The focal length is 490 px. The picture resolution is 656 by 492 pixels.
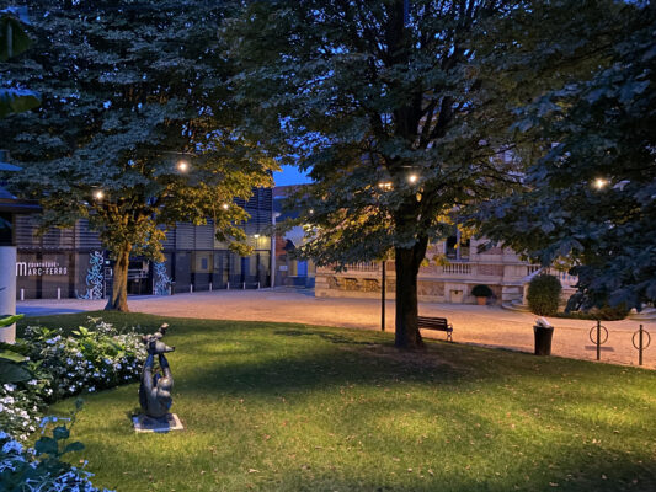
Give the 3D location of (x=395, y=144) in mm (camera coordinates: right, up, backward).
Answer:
(1392, 2087, -10120)

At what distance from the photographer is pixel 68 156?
15750 millimetres

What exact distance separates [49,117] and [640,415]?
17360 millimetres

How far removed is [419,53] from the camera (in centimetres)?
1026

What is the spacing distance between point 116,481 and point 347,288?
94.0 feet

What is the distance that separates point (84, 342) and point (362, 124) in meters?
6.76

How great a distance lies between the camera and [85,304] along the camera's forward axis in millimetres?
25015

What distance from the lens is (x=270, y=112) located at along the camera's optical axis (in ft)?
36.7

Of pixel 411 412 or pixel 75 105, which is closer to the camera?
pixel 411 412

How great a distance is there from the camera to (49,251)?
27042 mm

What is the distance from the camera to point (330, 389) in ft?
30.2

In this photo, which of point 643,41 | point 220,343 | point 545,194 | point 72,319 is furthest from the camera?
point 72,319

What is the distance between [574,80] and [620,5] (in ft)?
3.53

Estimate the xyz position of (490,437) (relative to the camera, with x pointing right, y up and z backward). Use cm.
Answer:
(230, -271, -696)

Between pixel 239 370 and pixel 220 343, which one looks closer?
pixel 239 370

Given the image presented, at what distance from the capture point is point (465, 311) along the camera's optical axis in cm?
2530

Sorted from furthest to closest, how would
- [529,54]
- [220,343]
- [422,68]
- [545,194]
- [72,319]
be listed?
[72,319]
[220,343]
[422,68]
[529,54]
[545,194]

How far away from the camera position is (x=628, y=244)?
15.0ft

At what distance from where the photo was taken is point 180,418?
7.28 meters

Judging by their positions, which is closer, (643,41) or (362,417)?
(643,41)

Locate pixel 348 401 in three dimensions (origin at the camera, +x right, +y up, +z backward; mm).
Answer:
(359, -2673, -8452)

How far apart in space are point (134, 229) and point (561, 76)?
50.7 feet

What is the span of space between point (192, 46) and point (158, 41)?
42.9 inches
